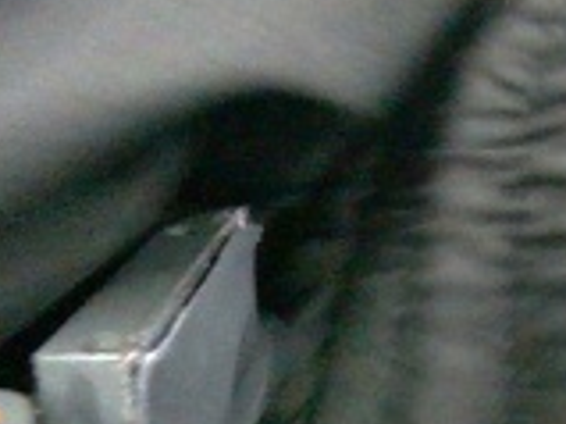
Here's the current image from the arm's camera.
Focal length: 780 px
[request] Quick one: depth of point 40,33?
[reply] 3.4 inches
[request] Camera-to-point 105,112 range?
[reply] 3.4 inches
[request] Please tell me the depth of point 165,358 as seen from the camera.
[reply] 2.8 inches
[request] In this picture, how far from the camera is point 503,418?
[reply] 3.5 inches
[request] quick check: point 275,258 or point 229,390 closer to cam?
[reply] point 229,390
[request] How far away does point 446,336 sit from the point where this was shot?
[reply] 3.6 inches
